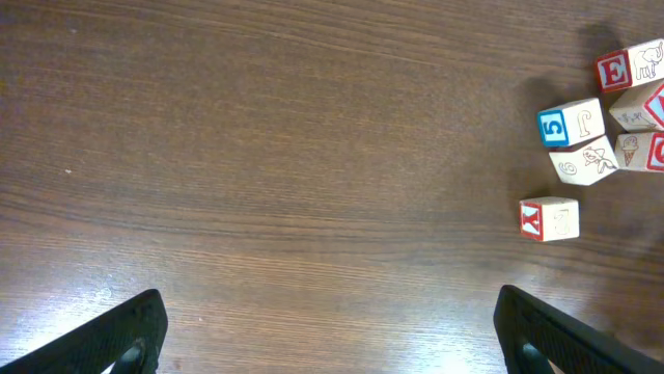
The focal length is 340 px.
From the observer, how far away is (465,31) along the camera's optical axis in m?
0.277

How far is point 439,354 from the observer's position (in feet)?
0.987

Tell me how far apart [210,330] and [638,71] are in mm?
402

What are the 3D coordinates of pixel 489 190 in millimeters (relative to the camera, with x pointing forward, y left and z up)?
(290, -135, -2)

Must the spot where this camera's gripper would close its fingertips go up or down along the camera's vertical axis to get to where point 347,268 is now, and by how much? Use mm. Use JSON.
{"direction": "down", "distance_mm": 35}

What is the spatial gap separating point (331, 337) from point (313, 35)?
0.253 m

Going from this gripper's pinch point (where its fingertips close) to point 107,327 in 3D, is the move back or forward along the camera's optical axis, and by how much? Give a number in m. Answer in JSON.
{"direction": "back", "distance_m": 0.024}

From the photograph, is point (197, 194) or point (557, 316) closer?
point (557, 316)

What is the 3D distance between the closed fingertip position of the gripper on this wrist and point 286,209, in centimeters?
18.8

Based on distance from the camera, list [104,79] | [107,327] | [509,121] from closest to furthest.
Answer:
[107,327], [104,79], [509,121]

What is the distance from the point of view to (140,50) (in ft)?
0.856

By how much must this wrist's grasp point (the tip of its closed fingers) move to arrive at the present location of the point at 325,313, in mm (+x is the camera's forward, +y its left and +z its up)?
(195, 6, -74)

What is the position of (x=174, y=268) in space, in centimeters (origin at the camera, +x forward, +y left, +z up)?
(27.7, 13.1, -6.7)

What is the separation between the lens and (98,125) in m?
0.263

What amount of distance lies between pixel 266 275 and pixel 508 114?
24.7 cm

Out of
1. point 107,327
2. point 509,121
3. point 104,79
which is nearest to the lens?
point 107,327

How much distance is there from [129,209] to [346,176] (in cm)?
17.8

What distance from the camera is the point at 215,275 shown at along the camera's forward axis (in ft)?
0.920

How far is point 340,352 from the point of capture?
0.966ft

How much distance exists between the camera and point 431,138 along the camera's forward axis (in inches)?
11.12

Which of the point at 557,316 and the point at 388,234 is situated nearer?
the point at 557,316

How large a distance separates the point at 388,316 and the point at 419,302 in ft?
0.098

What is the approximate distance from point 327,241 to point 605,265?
0.840ft

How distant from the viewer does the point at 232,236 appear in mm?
278

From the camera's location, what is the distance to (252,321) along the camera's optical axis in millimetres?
286

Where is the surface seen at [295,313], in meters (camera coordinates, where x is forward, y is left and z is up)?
(0.288, 0.033, -0.107)

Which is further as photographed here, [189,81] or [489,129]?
[489,129]
